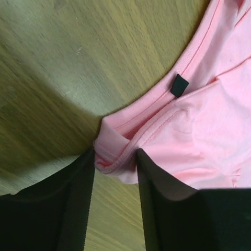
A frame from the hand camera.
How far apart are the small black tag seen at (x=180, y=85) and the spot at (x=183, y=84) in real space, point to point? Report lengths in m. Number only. 0.004
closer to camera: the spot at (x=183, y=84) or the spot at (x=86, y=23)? spot at (x=86, y=23)
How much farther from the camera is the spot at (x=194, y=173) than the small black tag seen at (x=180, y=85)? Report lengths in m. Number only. 0.069
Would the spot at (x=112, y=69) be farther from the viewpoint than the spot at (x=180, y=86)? no
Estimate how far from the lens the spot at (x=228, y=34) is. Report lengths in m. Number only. 0.175
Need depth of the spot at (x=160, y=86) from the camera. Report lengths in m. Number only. 0.162
